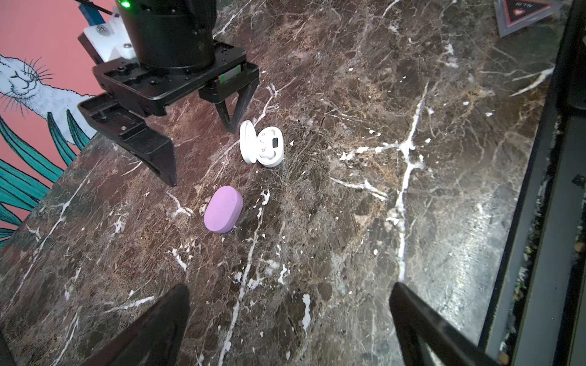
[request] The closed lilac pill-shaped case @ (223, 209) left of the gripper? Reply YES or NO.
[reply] YES
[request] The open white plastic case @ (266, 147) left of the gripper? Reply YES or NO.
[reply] YES
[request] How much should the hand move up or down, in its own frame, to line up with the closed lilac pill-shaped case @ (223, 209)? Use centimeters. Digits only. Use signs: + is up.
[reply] -6.9
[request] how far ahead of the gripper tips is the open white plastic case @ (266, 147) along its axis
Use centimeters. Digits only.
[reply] 22.0
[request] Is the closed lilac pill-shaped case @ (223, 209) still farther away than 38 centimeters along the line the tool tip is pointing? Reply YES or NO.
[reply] NO
